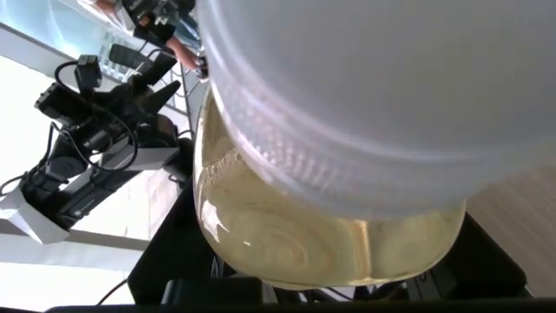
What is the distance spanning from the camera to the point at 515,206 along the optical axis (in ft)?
1.207

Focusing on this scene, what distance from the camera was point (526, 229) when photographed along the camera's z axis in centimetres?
35.2

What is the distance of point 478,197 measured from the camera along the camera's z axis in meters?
0.400

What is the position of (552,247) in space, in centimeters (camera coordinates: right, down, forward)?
(32.3, 10.8, 33.1)

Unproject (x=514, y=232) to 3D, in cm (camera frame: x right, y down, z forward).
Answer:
(30.3, 9.8, 35.8)

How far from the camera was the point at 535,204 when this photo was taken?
35.5 cm

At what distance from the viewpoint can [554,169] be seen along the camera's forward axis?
0.353 metres

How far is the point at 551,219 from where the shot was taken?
0.340m

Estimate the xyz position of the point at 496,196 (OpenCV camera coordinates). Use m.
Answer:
(0.302, 0.057, 0.386)

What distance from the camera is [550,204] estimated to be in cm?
34.6

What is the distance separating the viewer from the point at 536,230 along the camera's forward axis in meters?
0.345

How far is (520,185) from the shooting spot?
0.372 metres
